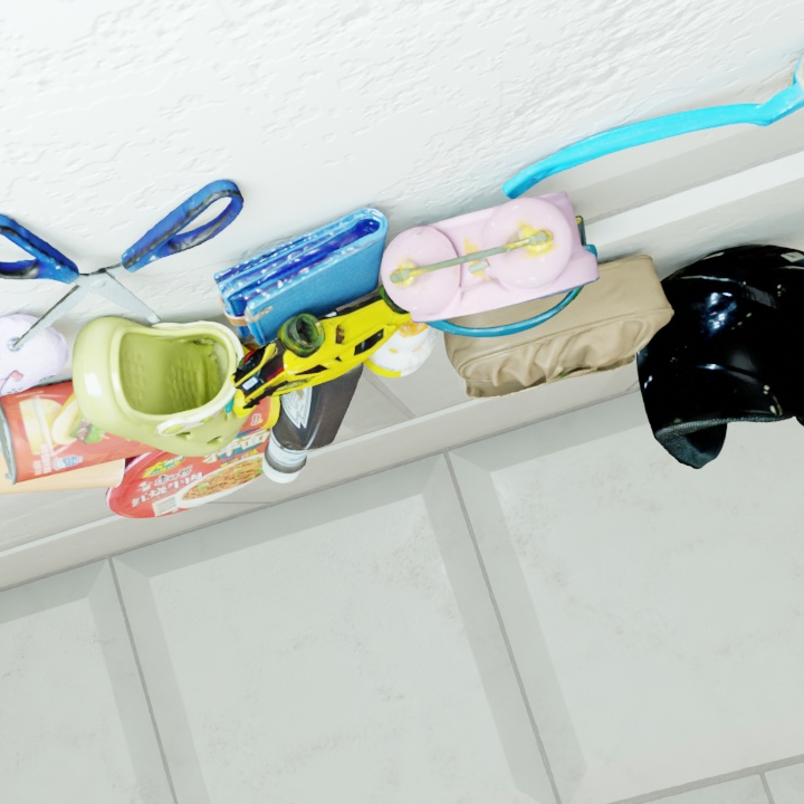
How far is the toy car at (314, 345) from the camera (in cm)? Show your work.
Edges: (235, 392), (423, 324)
True span across the view ≈ 13.0 cm
Apparent span = sqrt((423 - 235)^2 + (392 - 324)^2) = 200 px
Focal length ≈ 1020 px
Depth = focal length * true span / apparent span = 1020 * 13.0 / 200 = 66.3 cm
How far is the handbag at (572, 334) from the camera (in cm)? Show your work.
Edges: (457, 374), (664, 292)
True span across the view ≈ 20.7 cm
Apparent span = sqrt((664 - 457)^2 + (374 - 292)^2) = 223 px
Depth = focal length * true span / apparent span = 1020 * 20.7 / 223 = 94.7 cm
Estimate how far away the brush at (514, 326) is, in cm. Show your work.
Edges: (429, 326), (583, 217)
True span across the view ≈ 13.5 cm
Apparent span = sqrt((583 - 429)^2 + (326 - 217)^2) = 189 px
Depth = focal length * true span / apparent span = 1020 * 13.5 / 189 = 72.9 cm
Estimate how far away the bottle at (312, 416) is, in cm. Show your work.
Edges: (362, 365), (270, 479)
True span across the view ≈ 12.1 cm
Apparent span = sqrt((362 - 270)^2 + (479 - 365)^2) = 146 px
Depth = focal length * true span / apparent span = 1020 * 12.1 / 146 = 84.5 cm
